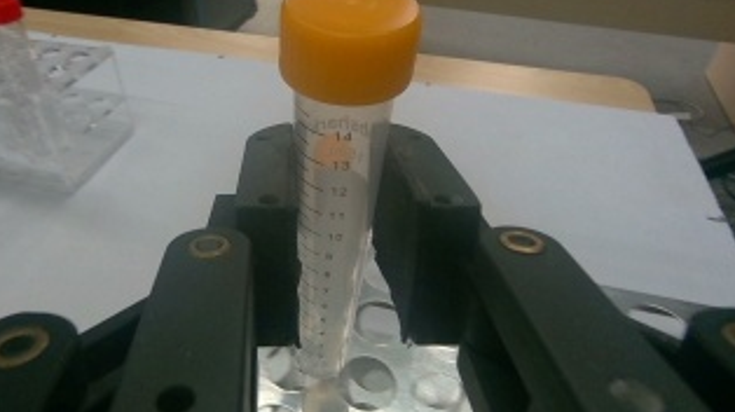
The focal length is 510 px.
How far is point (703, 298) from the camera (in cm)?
26.9
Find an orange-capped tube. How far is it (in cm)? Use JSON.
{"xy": [349, 19], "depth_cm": 6.7}
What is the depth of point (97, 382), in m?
0.065
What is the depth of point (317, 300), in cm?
10.4
